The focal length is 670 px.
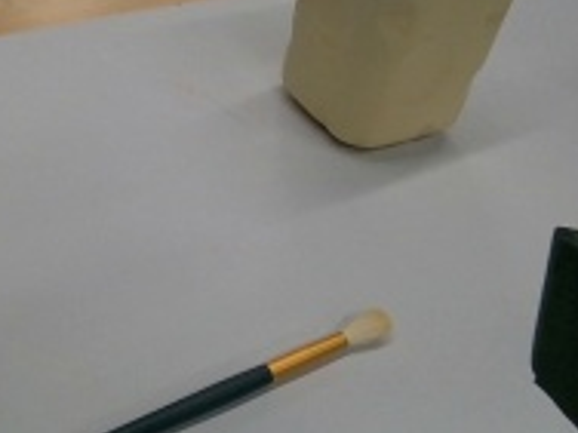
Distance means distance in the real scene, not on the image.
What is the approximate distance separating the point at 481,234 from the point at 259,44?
0.633ft

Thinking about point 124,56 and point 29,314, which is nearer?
point 29,314

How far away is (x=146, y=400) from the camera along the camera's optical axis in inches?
8.95

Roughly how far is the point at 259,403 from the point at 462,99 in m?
0.213

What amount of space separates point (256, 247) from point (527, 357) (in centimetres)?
11.6

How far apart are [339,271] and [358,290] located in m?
0.012

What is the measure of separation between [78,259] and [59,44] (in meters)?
0.185

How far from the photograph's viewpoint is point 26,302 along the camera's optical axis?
0.246 metres

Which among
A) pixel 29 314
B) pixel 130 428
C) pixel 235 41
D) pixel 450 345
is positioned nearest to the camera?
pixel 130 428

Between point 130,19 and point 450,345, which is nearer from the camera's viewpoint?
point 450,345

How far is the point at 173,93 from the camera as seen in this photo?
1.234ft

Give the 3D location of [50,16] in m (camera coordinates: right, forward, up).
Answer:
(-0.169, 0.452, 0.142)

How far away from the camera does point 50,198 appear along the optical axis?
11.48 inches

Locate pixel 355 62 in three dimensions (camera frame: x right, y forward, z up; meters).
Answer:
(0.030, 0.331, 0.074)

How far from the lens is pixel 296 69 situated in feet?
1.212

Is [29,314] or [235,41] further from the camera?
[235,41]

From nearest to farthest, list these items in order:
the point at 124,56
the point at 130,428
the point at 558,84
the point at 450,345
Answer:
the point at 130,428
the point at 450,345
the point at 124,56
the point at 558,84

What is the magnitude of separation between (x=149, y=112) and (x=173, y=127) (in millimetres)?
19

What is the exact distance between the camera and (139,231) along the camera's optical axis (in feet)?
0.945

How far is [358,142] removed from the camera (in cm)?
35.7

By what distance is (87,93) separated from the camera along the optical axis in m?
0.360

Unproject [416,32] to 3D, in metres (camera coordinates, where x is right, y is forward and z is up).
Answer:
(0.056, 0.316, 0.083)

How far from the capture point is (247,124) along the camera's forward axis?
0.367 m
